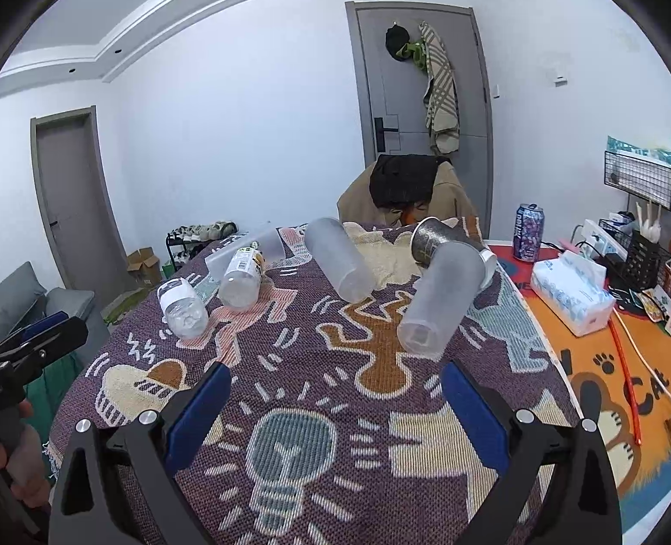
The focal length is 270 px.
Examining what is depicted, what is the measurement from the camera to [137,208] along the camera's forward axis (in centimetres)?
204.3

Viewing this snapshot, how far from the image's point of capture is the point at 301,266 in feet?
1.71

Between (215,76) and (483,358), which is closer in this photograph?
(483,358)

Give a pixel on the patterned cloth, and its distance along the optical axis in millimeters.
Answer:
(378, 421), 211 millimeters

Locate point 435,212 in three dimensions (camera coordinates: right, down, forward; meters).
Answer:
(0.353, -0.215, 0.884)

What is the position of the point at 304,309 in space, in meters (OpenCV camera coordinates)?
(-0.045, 0.054, 0.388)

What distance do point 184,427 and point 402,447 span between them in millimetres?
186

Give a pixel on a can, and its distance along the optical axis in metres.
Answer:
[528, 227], 0.418 metres

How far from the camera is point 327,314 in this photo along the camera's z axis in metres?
0.37

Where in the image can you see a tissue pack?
(571, 290)

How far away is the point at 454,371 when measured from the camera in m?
0.10

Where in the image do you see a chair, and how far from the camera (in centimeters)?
(404,191), 98.2 centimeters

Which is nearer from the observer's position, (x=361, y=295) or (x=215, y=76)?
(x=361, y=295)

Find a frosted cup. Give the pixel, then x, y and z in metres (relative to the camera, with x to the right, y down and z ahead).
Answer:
(441, 298), at (0.119, 0.028, 0.281)

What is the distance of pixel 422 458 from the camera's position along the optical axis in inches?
6.73

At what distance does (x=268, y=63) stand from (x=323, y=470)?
6.858ft

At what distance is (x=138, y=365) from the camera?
291 millimetres

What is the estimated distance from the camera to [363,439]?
0.20 m

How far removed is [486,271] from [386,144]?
4.908 ft

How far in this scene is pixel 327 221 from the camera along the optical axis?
1.656 feet

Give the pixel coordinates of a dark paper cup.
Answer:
[434, 244]

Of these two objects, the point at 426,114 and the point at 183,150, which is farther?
the point at 183,150

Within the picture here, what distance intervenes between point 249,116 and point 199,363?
185.1 cm
